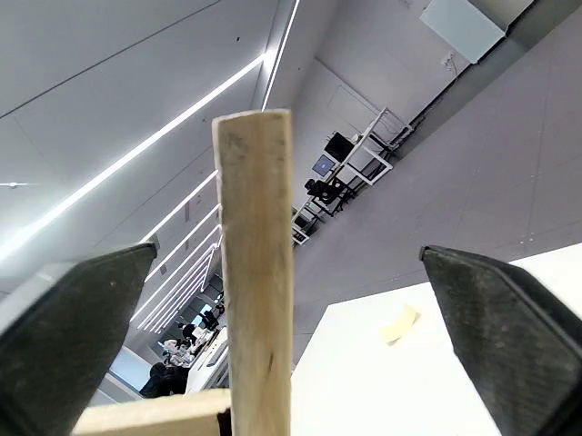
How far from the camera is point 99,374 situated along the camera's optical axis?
0.231 feet

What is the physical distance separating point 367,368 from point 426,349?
13.5 centimetres

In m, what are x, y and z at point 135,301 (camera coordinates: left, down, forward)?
(0.048, 0.021, 0.087)

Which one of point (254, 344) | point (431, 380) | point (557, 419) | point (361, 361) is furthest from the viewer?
point (361, 361)

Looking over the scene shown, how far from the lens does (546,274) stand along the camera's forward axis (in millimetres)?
325

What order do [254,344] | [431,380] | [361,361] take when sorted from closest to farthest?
1. [254,344]
2. [431,380]
3. [361,361]

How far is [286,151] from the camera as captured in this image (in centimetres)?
7.2

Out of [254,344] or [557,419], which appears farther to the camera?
[254,344]

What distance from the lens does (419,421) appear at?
0.345 metres

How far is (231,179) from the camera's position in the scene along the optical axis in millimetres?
73

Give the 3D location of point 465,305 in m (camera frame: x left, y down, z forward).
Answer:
(-0.047, 0.019, 0.074)

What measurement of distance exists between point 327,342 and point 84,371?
716 millimetres

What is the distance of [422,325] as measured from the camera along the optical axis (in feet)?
1.493

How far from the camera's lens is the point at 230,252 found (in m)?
0.073

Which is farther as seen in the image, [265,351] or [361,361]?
[361,361]

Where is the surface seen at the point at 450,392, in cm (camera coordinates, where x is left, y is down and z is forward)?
(-19.6, 19.3, 33.5)

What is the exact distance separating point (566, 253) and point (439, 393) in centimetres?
22.5

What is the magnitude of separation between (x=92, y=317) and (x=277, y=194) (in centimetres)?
5.4

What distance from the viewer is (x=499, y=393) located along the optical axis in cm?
6.3

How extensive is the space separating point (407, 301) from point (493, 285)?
1.697ft

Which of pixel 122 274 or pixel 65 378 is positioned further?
pixel 122 274

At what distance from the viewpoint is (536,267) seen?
34.3cm
